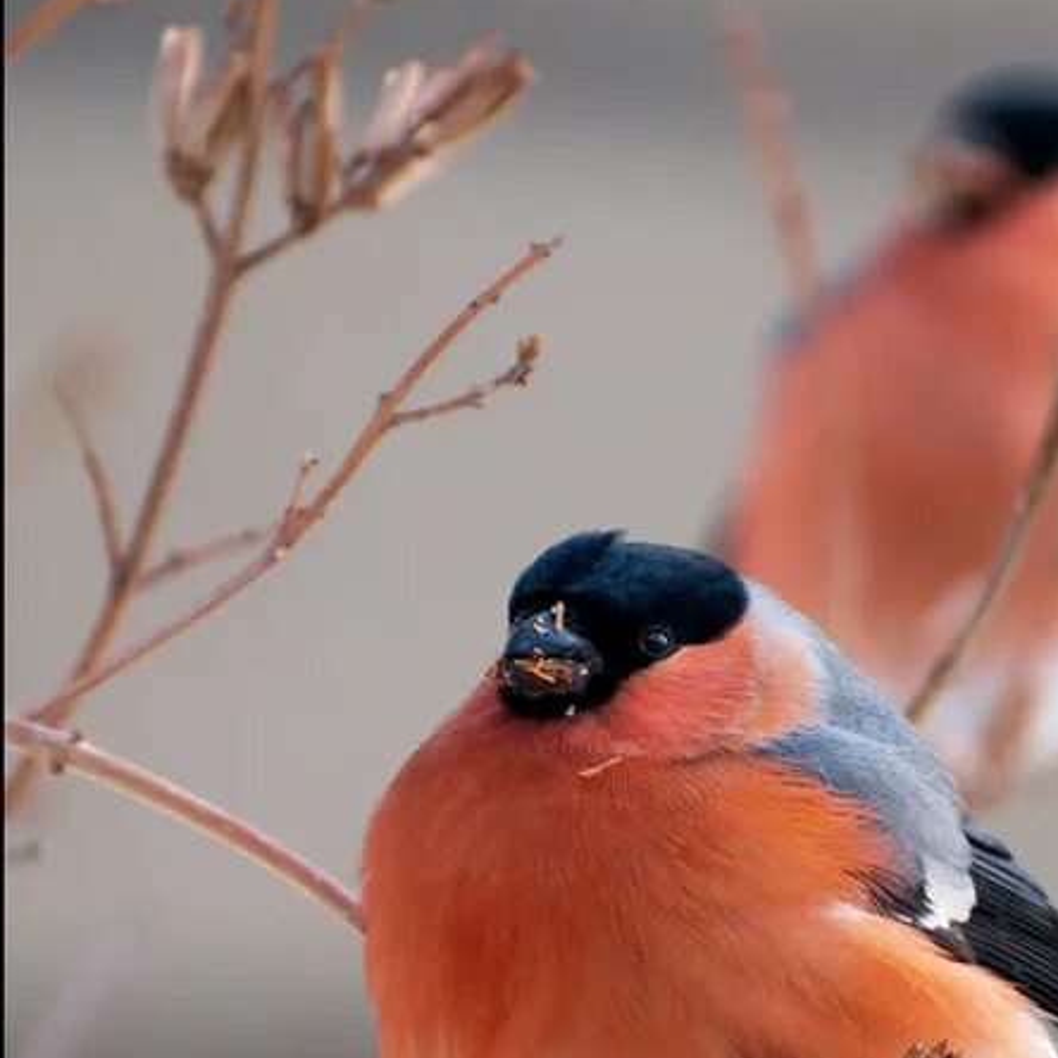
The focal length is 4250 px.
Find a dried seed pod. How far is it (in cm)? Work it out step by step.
Position in the image: (175, 84)
Edges: (163, 153), (187, 25)
Size in pixels = sqrt((187 - 163)**2 + (153 - 25)**2) = 130 px
True size ~ 1.6 cm
Depth = focal length * true size / size in pixels = 4250 * 1.6 / 130 = 52.3 cm
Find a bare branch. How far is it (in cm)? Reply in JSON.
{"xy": [1047, 442], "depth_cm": 53.2}
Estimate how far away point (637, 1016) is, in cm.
52.4
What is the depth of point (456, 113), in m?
0.50
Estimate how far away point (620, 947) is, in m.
0.53
